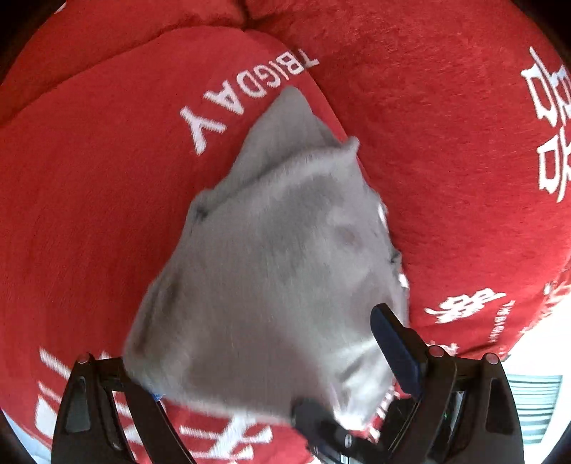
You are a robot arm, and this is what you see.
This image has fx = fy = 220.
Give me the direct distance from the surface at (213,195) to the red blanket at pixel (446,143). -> 0.262m
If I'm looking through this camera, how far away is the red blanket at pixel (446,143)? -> 0.193m
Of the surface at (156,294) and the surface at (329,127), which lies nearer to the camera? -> The surface at (156,294)
